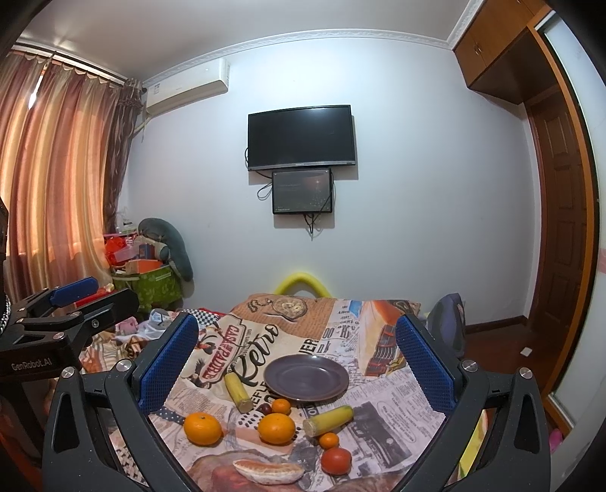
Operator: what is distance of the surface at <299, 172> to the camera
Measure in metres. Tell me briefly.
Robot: Approximately 1.47 meters.
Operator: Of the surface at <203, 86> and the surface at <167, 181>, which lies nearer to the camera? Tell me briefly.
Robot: The surface at <203, 86> is closer to the camera.
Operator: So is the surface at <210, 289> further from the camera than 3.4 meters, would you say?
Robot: no
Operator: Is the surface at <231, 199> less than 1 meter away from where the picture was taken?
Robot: no
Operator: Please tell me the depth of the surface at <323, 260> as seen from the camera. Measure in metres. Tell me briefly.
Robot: Maybe 1.60 meters.
